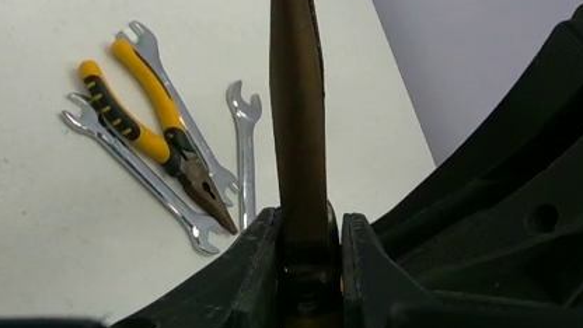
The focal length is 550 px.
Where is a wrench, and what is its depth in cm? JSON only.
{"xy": [201, 226], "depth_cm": 40.1}
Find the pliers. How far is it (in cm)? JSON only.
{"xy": [173, 150], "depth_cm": 39.2}
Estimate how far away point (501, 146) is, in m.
0.159
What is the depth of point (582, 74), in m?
0.144
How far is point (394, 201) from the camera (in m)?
0.664
